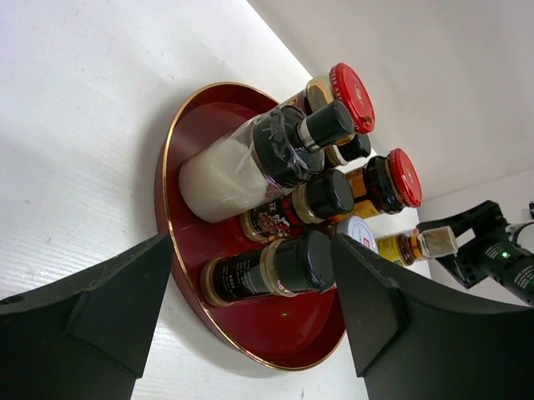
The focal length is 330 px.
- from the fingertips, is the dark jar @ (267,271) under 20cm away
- yes
